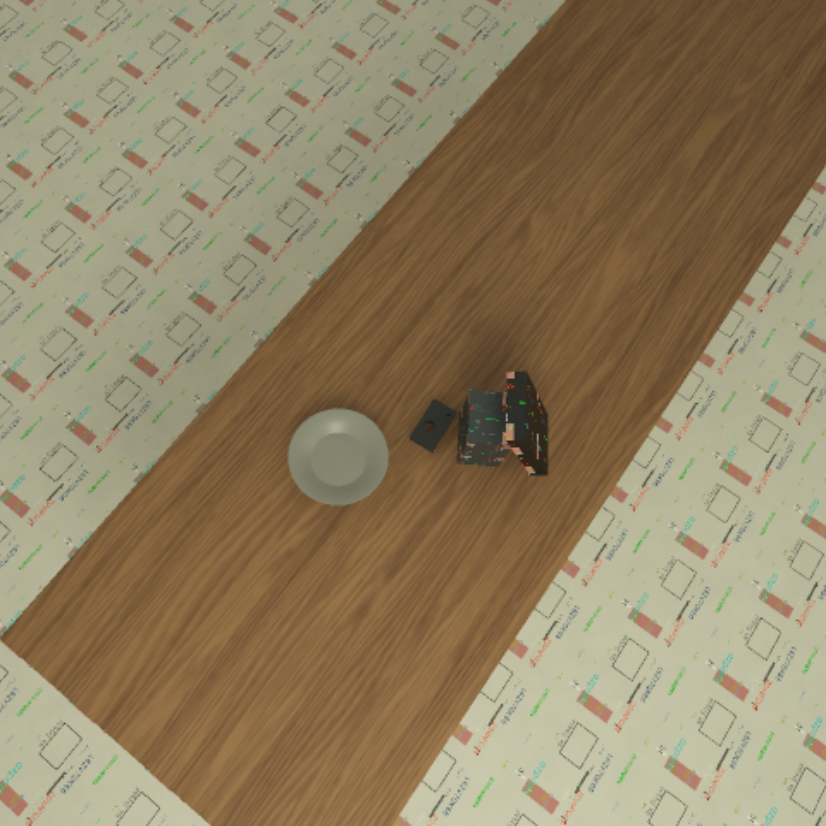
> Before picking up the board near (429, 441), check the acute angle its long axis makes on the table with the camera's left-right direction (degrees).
59
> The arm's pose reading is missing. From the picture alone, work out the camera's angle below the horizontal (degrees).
70
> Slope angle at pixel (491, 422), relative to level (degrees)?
0
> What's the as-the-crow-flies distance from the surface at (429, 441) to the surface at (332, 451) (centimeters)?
14.2
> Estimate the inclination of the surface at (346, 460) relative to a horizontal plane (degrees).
0
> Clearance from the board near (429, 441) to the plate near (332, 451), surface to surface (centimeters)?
3.8
